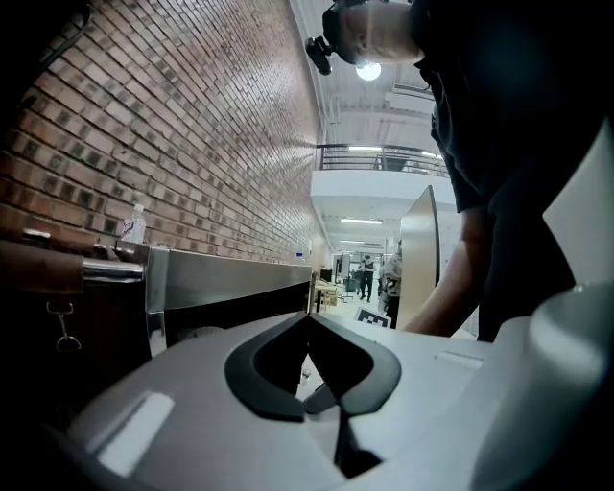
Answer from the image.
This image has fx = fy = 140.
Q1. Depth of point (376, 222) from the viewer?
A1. 388.6 centimetres.

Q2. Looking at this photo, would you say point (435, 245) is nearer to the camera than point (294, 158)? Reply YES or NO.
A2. YES

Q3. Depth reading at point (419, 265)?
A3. Roughly 116.1 centimetres.

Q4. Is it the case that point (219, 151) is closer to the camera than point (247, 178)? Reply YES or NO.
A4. YES

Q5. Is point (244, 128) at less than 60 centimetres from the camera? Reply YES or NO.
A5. NO

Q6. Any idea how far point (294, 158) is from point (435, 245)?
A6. Looks like 190.5 centimetres.

